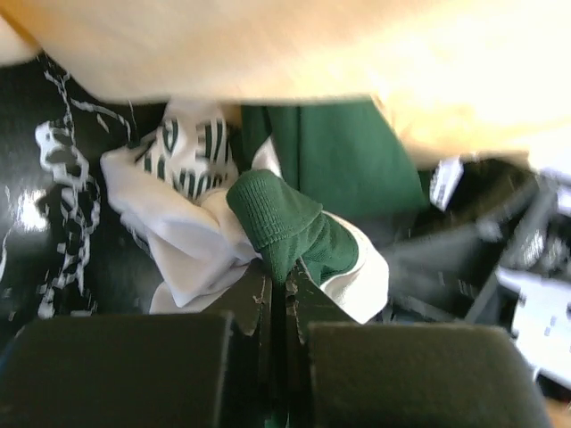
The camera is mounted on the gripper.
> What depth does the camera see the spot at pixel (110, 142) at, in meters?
0.241 meters
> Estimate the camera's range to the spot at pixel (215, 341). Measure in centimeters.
4.1 centimeters
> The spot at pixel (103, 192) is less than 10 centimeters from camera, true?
no
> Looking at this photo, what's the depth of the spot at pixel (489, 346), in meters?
0.033 meters
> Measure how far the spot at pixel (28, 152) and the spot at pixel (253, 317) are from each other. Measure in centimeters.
20.6 centimeters
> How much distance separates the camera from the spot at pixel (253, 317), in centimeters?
8.1 centimeters
